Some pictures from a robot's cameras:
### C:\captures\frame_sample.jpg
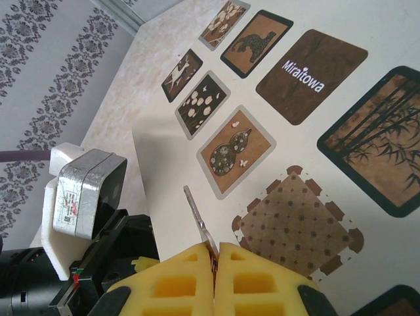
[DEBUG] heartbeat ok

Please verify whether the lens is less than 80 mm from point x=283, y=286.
yes
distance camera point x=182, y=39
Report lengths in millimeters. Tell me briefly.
Roughly 449 mm.
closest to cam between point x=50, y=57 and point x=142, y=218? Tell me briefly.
The nearer one is point x=142, y=218.
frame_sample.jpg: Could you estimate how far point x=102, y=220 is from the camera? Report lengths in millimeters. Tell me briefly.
170 mm, roughly.
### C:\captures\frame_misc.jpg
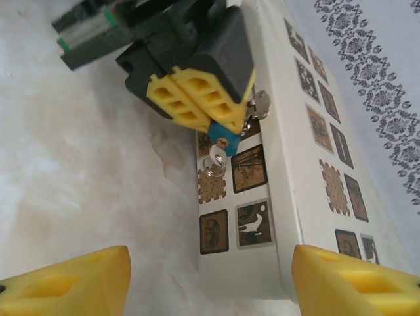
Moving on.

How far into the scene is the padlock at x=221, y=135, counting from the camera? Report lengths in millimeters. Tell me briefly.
Roughly 162 mm from the viewpoint.
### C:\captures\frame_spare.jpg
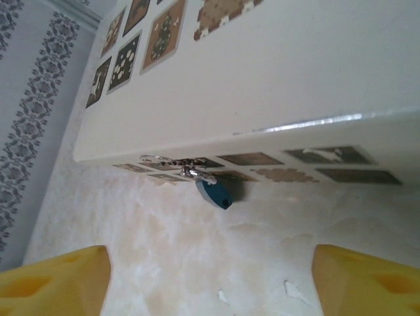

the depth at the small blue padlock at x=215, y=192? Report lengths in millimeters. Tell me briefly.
I'd estimate 168 mm.
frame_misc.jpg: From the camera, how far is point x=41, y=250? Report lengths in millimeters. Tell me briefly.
About 155 mm from the camera.
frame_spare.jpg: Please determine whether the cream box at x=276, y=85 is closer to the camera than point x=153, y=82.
yes
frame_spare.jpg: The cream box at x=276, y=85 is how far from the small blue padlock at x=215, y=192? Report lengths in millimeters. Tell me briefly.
approx 104 mm
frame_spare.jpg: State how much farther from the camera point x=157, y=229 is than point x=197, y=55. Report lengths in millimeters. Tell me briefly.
It's 134 mm deeper.
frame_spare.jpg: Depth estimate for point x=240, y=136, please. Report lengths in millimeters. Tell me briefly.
Depth: 81 mm.
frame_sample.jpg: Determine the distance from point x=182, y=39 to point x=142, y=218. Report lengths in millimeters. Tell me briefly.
352 mm
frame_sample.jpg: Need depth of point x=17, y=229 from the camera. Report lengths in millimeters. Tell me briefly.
610 mm from the camera.
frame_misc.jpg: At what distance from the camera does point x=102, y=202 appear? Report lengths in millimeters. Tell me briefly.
Estimated at 186 mm.
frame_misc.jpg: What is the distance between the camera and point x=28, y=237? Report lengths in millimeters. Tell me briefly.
Estimated at 153 mm.
